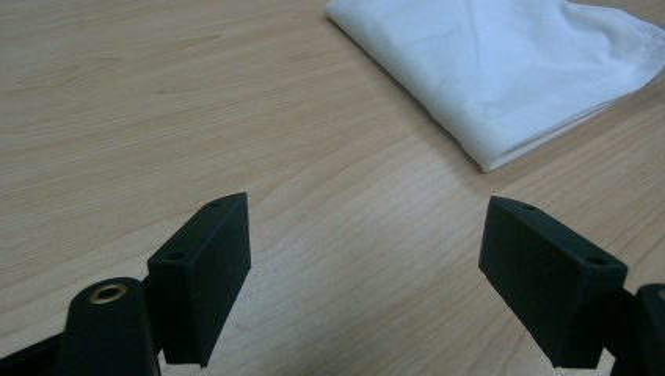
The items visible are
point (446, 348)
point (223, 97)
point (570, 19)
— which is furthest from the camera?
point (570, 19)

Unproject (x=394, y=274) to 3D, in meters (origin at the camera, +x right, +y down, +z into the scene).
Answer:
(0.027, 0.038, 0.149)

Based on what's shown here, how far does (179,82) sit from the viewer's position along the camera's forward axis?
0.734 feet

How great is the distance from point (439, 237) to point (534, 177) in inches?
2.78

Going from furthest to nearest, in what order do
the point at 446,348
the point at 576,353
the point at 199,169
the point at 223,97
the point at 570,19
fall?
the point at 570,19 → the point at 223,97 → the point at 199,169 → the point at 446,348 → the point at 576,353

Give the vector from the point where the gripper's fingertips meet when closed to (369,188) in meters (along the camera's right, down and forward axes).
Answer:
(0.009, -0.007, 0.063)

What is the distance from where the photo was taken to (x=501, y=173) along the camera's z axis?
186 millimetres

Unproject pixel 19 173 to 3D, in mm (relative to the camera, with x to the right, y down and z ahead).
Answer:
(-162, -8, 175)

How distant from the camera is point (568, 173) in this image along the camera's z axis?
0.617 ft

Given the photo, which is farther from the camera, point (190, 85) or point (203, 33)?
point (203, 33)

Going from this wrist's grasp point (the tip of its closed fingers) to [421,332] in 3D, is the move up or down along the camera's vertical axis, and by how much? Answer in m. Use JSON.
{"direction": "down", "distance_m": 0.050}

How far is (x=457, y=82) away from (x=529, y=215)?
0.428ft

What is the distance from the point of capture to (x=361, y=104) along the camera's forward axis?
217 millimetres

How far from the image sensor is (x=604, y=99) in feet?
0.654

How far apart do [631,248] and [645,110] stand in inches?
4.78

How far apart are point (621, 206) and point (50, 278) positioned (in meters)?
0.273

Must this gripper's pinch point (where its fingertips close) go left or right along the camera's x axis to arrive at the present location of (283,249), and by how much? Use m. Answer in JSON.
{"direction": "left", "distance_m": 0.032}

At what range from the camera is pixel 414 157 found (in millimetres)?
191

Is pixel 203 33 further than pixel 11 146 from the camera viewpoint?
Yes

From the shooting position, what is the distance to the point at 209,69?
0.766 ft

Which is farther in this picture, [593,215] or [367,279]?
[593,215]

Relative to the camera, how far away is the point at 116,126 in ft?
0.647

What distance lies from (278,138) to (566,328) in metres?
0.160

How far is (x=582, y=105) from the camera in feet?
0.633

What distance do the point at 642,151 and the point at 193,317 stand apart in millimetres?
255

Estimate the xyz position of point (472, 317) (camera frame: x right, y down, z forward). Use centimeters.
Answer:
(5.7, 5.3, 13.9)

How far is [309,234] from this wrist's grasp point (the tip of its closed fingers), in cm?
5.2
